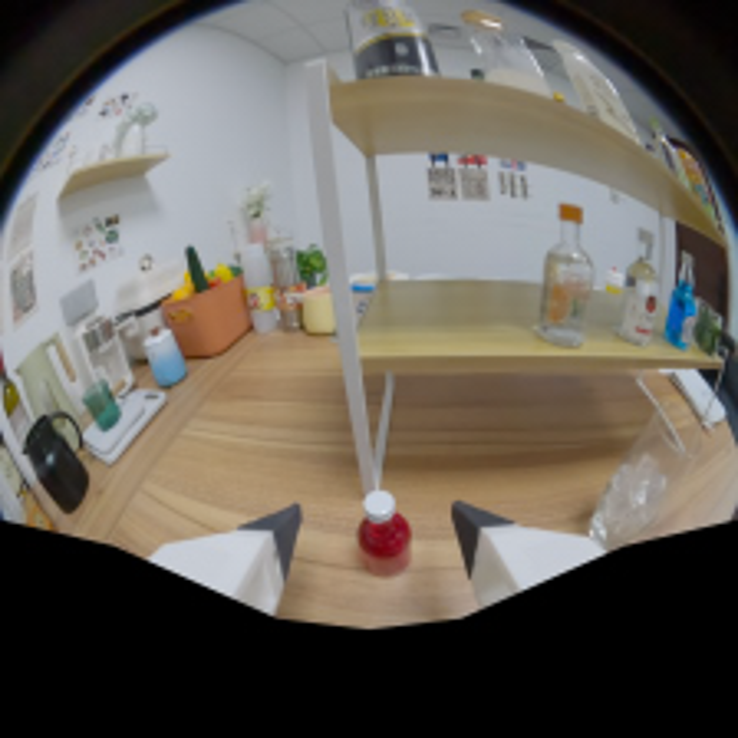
Q: I'd like the distance from the camera to the red bottle near column 383, row 538.
A) 16 cm
B) 10 cm
A: A)
Q: I'd like the distance from the camera to the light wooden counter near column 495, row 453.
A) 41 cm
B) 29 cm
C) 21 cm
A: B)
Q: I'd like the distance from the camera to the surface at column 541, row 538.
A) 7 cm
B) 15 cm
C) 31 cm
D) 63 cm
A: A)
